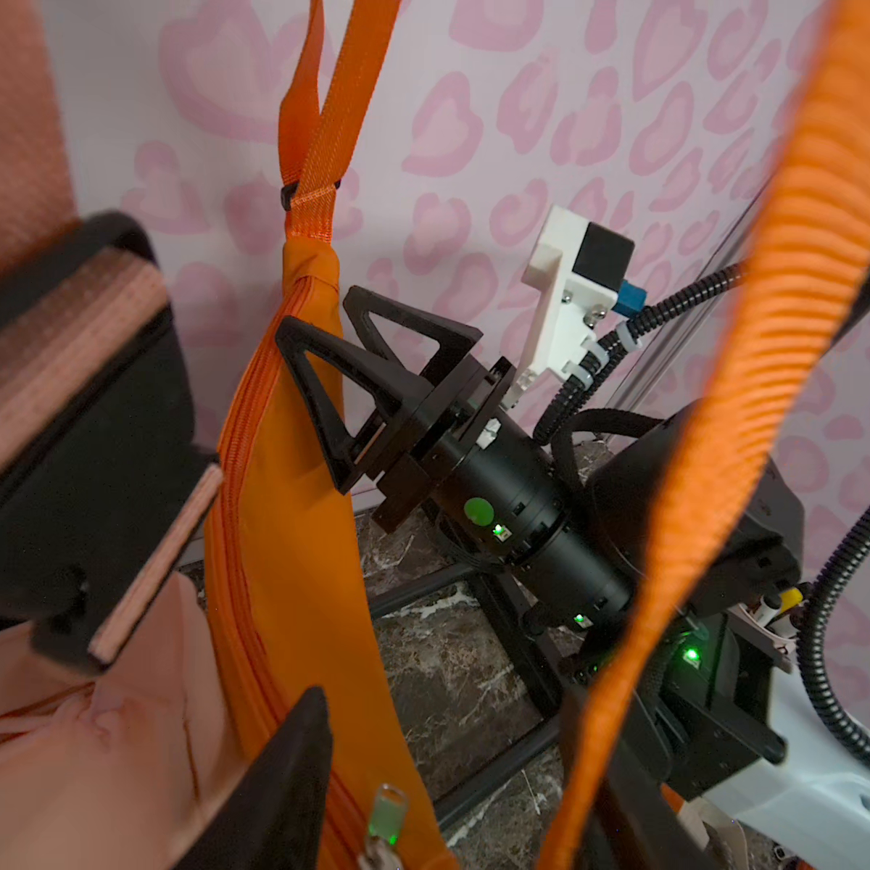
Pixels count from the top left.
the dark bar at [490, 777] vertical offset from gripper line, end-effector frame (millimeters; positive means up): -311
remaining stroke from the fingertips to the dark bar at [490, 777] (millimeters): 165
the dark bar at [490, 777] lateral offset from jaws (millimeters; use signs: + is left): -37
